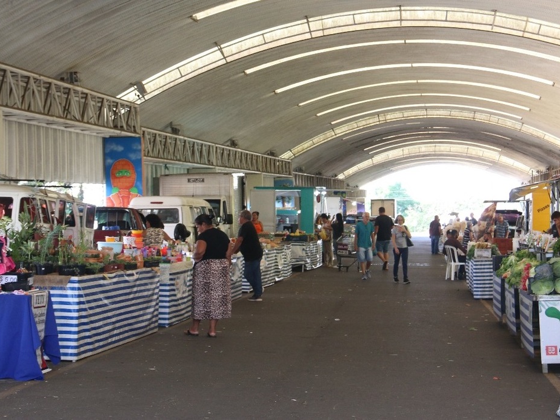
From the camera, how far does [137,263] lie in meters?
10.8

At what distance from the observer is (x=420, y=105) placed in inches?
1576

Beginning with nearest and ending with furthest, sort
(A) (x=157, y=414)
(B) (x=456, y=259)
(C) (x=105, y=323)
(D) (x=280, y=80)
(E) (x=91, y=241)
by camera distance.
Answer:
1. (A) (x=157, y=414)
2. (C) (x=105, y=323)
3. (E) (x=91, y=241)
4. (B) (x=456, y=259)
5. (D) (x=280, y=80)

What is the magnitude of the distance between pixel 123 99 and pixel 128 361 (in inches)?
576

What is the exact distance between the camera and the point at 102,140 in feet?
75.7

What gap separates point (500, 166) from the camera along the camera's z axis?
69.3 metres

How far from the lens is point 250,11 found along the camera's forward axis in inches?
781

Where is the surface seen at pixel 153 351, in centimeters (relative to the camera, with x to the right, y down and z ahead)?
(-150, 167, 963)

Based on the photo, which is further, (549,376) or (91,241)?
(91,241)

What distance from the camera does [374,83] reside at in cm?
3262

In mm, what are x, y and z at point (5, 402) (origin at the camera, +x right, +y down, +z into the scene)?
(-2341, 1637, 6983)

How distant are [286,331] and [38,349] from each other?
4069mm

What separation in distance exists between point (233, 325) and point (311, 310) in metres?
2.30

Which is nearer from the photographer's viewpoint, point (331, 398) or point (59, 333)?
point (331, 398)

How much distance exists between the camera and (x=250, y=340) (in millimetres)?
10430

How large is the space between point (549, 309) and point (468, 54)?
63.9 ft

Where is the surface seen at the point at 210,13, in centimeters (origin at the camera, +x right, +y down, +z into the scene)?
(-165, -467, 1935)

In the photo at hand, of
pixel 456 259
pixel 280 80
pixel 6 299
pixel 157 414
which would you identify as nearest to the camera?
pixel 157 414

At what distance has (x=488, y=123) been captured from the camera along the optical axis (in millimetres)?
43494

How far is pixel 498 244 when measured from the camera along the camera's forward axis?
18530 mm

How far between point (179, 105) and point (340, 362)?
18609mm

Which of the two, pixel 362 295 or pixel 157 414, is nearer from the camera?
pixel 157 414

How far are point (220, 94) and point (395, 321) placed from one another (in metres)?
16.4
